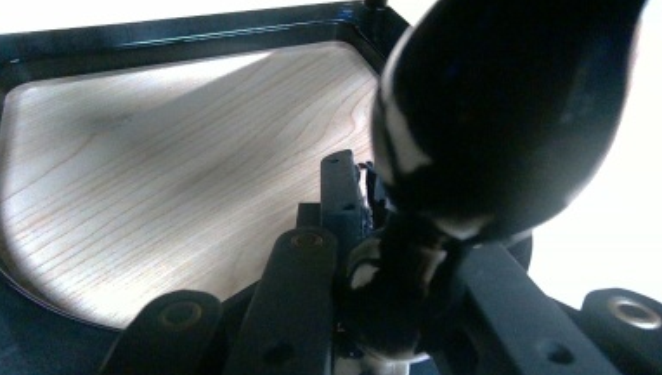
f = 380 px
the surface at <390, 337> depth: 6.7 cm.
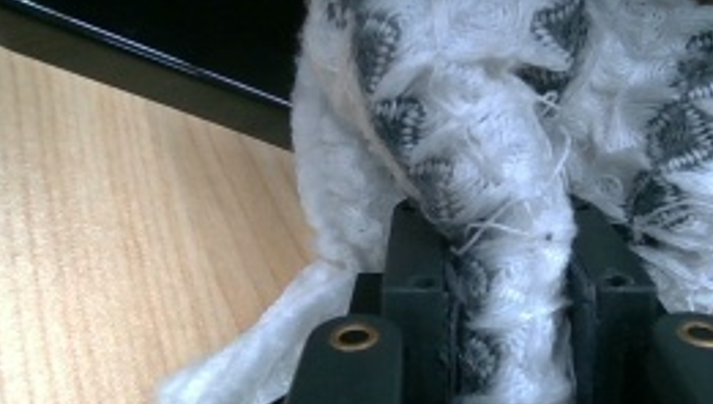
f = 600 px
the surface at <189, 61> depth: 11.5 cm.
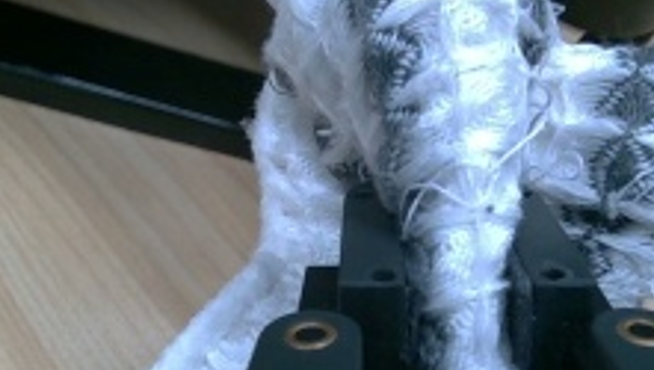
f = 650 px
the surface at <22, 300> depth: 16.1 cm.
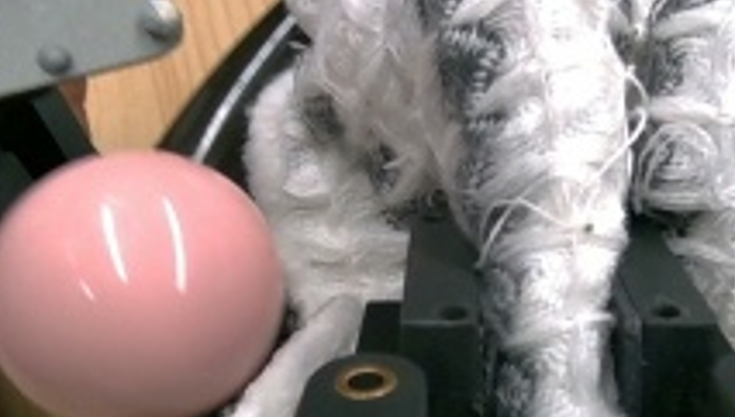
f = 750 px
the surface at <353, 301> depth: 10.4 cm.
